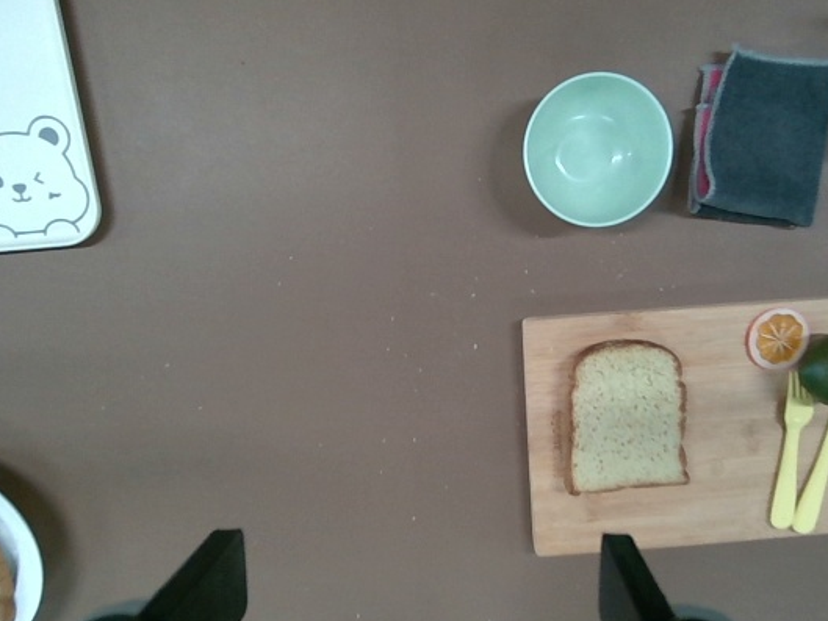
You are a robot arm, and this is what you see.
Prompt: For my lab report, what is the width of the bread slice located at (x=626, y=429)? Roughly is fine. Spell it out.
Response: eleven centimetres

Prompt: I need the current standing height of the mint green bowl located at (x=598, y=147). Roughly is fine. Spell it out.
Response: five centimetres

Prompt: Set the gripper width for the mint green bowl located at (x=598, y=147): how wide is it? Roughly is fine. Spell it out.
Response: twelve centimetres

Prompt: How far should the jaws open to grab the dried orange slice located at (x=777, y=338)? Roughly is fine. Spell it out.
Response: six centimetres

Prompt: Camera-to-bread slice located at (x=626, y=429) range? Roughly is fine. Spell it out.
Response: fifty-six centimetres

